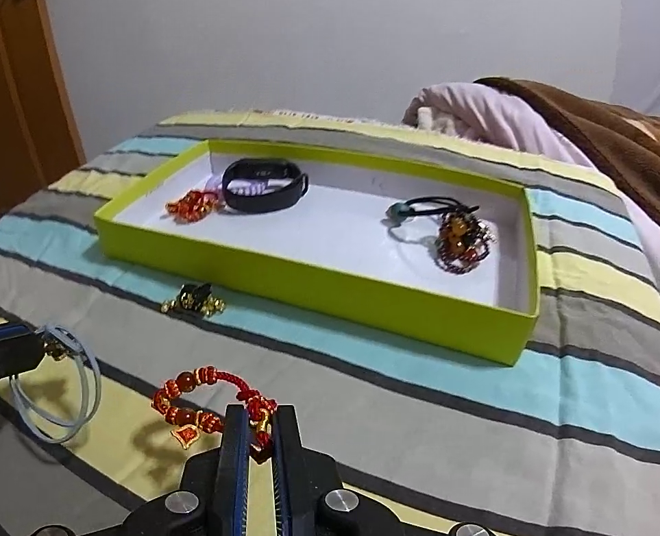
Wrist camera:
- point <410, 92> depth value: 1359 mm.
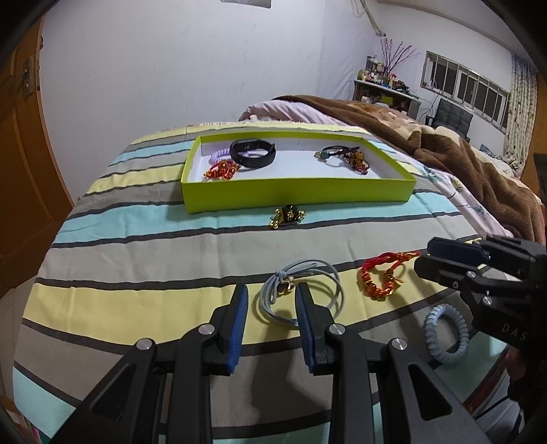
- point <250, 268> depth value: 156 mm.
